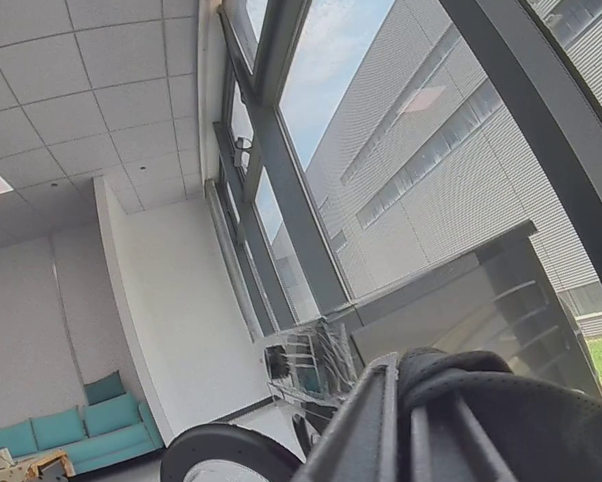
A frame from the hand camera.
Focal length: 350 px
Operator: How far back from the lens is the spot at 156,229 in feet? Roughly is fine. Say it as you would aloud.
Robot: Sixteen feet
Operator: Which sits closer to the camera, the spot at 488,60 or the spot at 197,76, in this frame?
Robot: The spot at 488,60
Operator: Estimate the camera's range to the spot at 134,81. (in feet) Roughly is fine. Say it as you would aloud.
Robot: Nine feet
